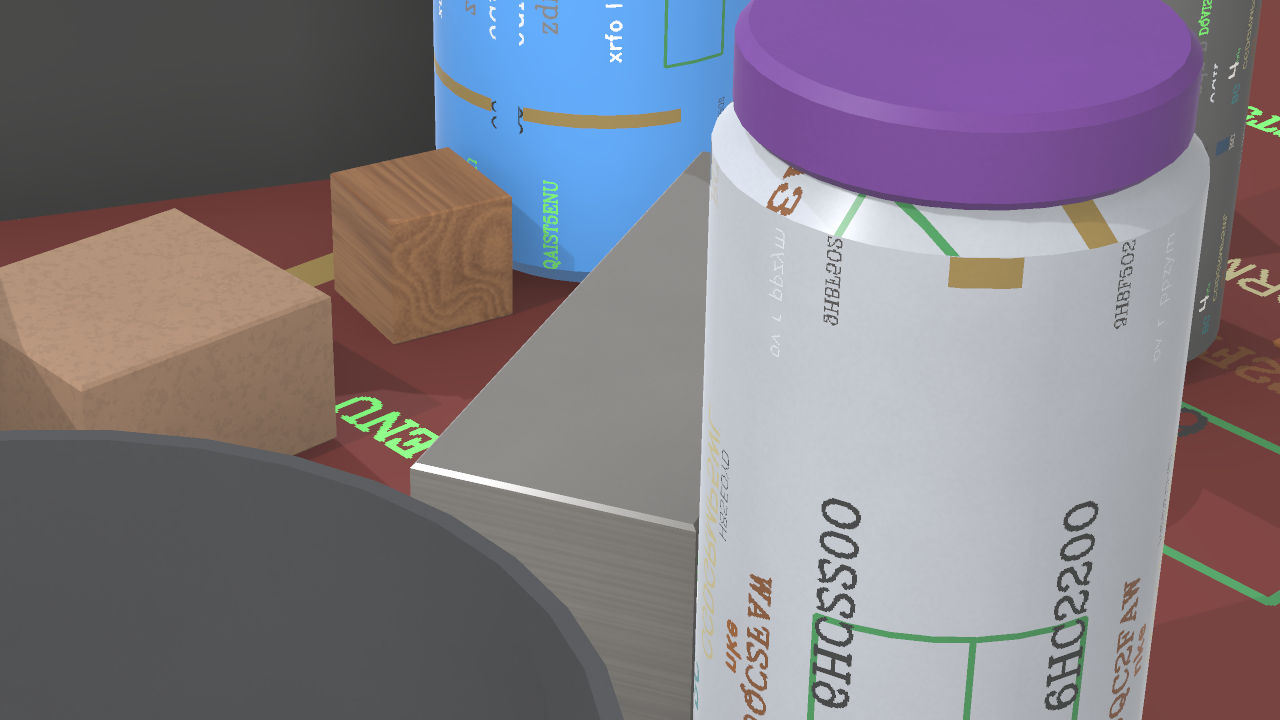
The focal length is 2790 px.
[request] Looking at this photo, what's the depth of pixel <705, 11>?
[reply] Estimated at 65.0 centimeters.
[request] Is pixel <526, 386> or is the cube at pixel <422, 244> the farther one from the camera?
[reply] My answer is the cube at pixel <422, 244>.
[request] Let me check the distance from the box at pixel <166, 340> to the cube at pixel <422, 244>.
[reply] It's about 8.6 centimeters.
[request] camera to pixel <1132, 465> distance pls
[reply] Roughly 42.7 centimeters.
